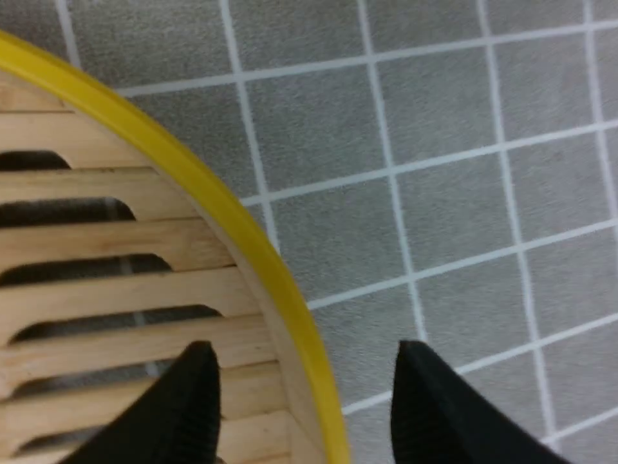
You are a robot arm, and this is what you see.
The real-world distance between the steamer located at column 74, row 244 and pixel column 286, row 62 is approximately 8.7 cm.
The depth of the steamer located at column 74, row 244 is 14.8 cm.
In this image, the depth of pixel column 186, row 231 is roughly 15.8 cm.
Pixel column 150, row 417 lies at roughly 8.4 cm from the camera.
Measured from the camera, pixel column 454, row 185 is 21.2 cm away.
